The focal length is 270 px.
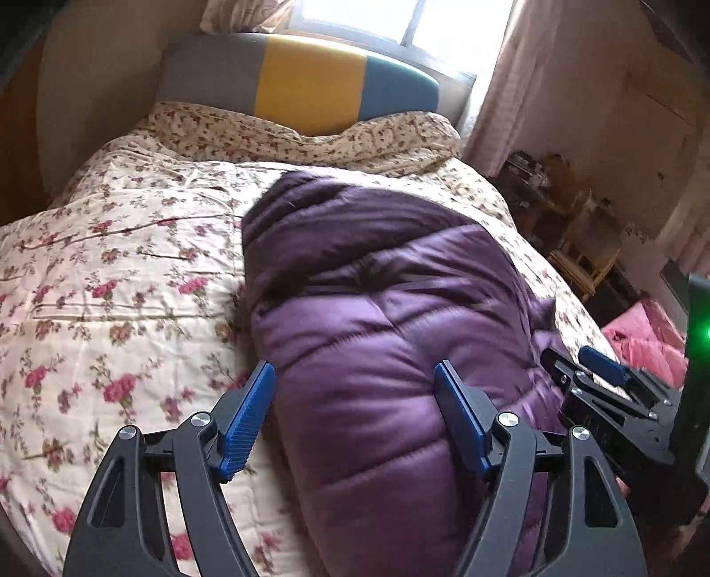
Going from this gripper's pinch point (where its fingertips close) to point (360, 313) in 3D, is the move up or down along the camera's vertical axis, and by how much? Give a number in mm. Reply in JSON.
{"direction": "up", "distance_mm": 27}

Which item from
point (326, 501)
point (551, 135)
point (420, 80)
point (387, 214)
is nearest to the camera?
point (326, 501)

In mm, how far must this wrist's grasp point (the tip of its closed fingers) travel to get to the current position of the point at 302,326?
38

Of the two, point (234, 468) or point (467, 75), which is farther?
point (467, 75)

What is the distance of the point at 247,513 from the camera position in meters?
0.12

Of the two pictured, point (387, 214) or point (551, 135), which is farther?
point (551, 135)

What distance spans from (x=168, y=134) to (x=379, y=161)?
77.9 centimetres

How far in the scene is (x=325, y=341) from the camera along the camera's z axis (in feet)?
0.44

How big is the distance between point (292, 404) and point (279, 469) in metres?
0.06

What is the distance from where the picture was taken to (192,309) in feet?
0.69

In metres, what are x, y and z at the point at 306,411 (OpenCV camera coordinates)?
(-0.022, 0.052, 0.118)

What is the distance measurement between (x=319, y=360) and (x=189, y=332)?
13.4cm

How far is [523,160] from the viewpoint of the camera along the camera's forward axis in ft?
4.92

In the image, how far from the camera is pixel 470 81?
1.07m

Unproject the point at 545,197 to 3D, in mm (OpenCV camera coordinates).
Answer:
(1160, -612, 1295)

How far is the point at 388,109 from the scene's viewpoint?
0.89 meters

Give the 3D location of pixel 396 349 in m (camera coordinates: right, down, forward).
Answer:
(0.020, 0.025, 0.129)

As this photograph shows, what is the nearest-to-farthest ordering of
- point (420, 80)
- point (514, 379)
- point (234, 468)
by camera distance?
point (234, 468) < point (514, 379) < point (420, 80)

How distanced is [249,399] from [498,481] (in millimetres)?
83

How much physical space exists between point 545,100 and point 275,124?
1831mm

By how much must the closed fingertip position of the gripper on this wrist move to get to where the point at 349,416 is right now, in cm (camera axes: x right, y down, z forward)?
(-0.2, 1.5, -2.3)

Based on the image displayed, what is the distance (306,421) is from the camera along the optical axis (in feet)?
0.38

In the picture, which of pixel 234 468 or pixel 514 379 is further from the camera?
pixel 514 379

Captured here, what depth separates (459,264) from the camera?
0.17 m

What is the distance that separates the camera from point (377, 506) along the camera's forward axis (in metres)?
0.08

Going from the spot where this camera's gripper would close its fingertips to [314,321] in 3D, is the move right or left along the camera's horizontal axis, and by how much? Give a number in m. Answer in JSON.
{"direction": "left", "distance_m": 0.021}
